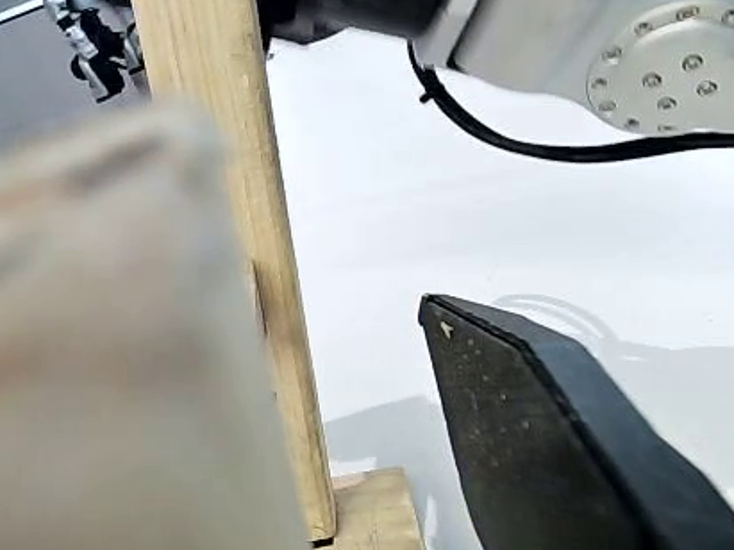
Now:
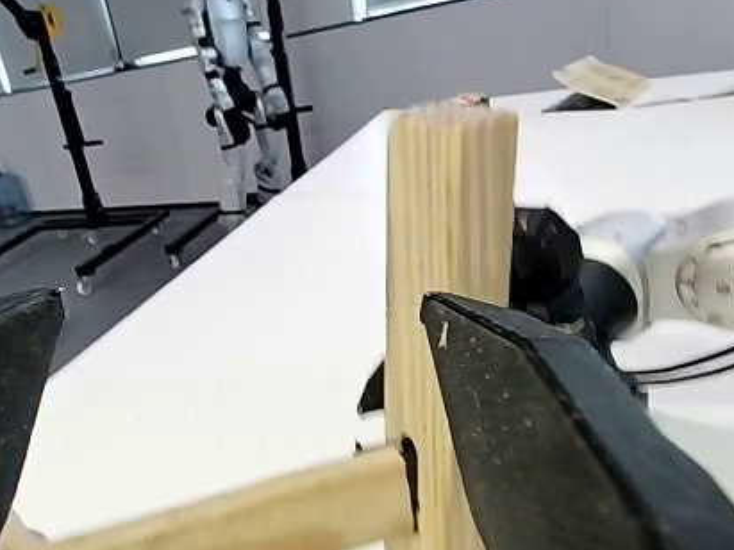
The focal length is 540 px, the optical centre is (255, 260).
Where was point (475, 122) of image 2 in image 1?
moved
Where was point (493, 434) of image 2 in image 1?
on the gripper
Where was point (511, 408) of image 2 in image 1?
on the gripper
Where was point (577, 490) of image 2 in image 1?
on the gripper
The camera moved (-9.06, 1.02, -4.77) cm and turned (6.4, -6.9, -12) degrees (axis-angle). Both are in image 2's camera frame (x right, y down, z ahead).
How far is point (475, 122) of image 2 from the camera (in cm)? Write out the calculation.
Same point in image 1: it moved, so can't triangulate
Depth ≈ 12.3 cm
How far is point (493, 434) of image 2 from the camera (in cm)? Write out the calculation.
Same point in image 1: it moves with the camera, so can't triangulate
Depth ≈ 7.4 cm
